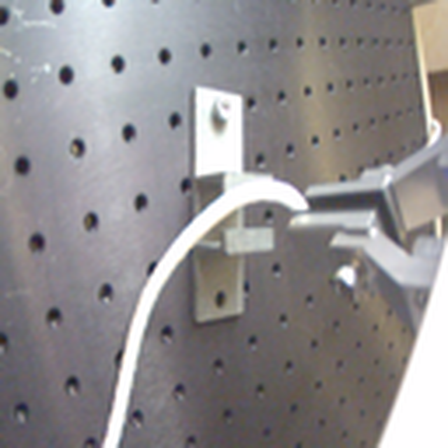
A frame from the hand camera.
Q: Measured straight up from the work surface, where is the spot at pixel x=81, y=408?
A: 0.0 centimetres
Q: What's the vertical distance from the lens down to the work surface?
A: 15.3 centimetres
